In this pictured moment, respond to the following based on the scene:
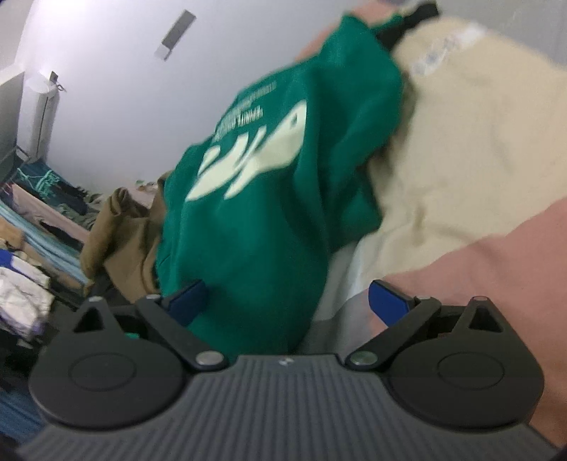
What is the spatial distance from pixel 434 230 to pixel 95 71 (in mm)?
2023

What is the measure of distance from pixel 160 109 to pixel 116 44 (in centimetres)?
58.1

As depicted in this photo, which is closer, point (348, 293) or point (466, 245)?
point (466, 245)

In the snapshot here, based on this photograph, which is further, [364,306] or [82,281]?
[82,281]

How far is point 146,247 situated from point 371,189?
0.535m

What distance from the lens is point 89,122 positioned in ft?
4.813

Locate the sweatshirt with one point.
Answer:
(262, 199)

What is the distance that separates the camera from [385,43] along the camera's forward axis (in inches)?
10.92

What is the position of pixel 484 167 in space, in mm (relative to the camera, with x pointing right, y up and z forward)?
(128, 35, 135)

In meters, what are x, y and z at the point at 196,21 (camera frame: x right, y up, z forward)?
(-0.514, 1.134, 1.122)

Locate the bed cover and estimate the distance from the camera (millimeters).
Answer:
(478, 177), 136 millimeters

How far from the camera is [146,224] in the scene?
0.598 m

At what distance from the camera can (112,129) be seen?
153.8 cm

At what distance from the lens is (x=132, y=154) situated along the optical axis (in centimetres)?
170.1

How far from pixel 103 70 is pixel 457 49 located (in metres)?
1.928

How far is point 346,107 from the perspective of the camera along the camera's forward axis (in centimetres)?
21.5

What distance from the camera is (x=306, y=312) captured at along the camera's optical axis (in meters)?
0.175

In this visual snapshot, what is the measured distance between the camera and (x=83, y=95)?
51.62 inches

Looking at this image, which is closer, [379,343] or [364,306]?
[379,343]
